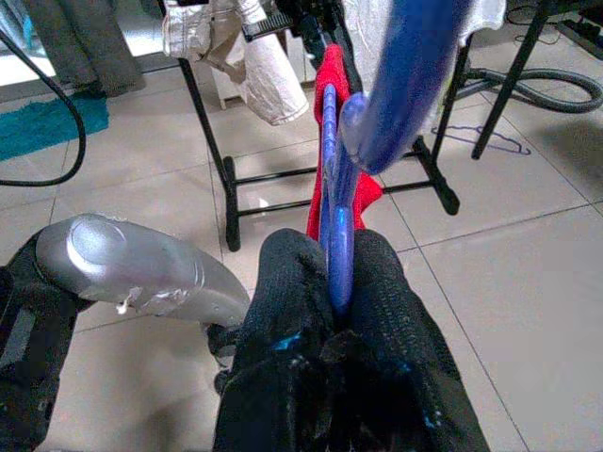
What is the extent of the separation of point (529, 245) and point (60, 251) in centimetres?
108.2

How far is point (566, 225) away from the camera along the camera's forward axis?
105.6cm

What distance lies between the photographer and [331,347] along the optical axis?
0.062 metres

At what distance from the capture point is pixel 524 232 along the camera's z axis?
105.3cm

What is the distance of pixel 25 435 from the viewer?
10.65 inches

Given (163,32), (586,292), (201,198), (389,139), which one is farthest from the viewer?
(201,198)

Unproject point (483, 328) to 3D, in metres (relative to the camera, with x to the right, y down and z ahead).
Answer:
(0.436, 0.253, 0.905)

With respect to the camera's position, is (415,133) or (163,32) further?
(163,32)

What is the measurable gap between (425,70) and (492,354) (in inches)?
38.07

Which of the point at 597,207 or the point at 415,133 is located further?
the point at 597,207

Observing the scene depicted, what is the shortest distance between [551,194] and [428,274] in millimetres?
485

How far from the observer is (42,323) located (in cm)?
30.7

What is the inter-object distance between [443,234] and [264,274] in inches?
42.20

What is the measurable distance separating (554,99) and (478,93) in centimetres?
25.2

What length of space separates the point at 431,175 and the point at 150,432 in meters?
1.019

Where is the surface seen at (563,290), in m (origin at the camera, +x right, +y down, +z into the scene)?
(0.656, 0.170, 0.946)

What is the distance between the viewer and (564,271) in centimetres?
97.4

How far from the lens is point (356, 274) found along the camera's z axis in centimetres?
7.5

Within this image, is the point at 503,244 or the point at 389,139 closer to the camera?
the point at 389,139

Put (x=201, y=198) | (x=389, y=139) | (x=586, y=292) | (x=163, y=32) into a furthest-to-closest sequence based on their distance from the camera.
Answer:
(x=201, y=198), (x=586, y=292), (x=163, y=32), (x=389, y=139)

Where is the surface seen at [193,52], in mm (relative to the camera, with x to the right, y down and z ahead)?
(-212, -335, 743)

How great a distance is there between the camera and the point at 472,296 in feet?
3.128

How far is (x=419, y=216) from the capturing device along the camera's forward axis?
1108mm
